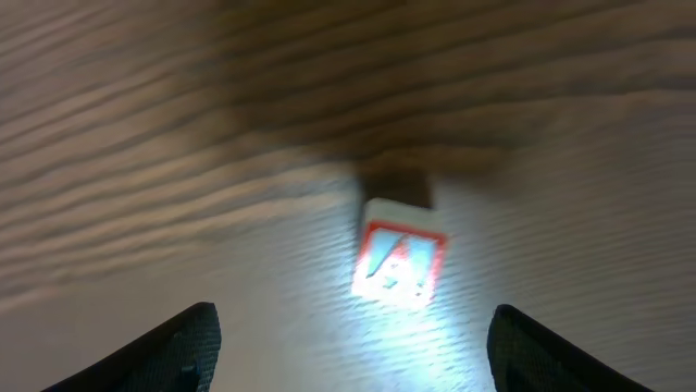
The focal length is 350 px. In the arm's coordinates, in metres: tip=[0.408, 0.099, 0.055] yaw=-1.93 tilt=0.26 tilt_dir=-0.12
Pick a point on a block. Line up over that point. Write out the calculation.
Block: pixel (401, 265)
Going straight down, the gripper lands at: (354, 269)
Offset right in the image ≈ 0.017 m
Offset up in the image ≈ 0.002 m
Image right, in the arm's axes = (cos(yaw), sin(yaw)) = (cos(-1.93), sin(-1.93)) = (-0.352, -0.936)
Image up, in the arm's axes = (-sin(yaw), cos(yaw)) = (0.936, -0.352)
Move = offset right × image right + offset up × image up = 0.017 × (-0.352, -0.936) + 0.002 × (0.936, -0.352) = (-0.004, -0.017) m
New position = tip + move = (0.408, 0.099) + (-0.004, -0.017) = (0.404, 0.082) m
Distance to move = √((-0.004)² + (-0.017)²) = 0.017 m
Already lined up (within 0.02 m)? 0.017 < 0.02, so yes
